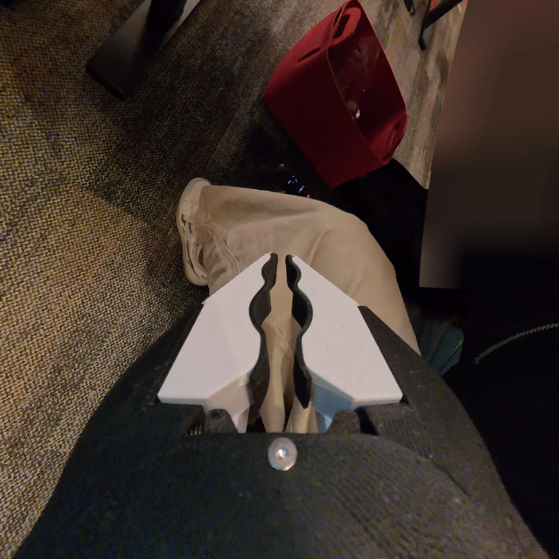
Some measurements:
Question: is point (x=501, y=418) further away than 400 millimeters from cam
A) No B) Yes
Answer: A)

Question: is point (x=90, y=67) further away than 300 millimeters from cam
A) Yes B) No
Answer: A)

Question: is the red fabric basket seen at (x=335, y=94) further away than 1000 millimeters from cam
A) No B) Yes
Answer: A)

Question: is point (x=229, y=50) further away than 400 millimeters from cam
A) Yes B) No
Answer: A)

Question: is point (x=201, y=106) further away than 1700 millimeters from cam
A) Yes B) No
Answer: B)

Question: is point (x=331, y=130) further away than 1000 millimeters from cam
A) No B) Yes
Answer: A)

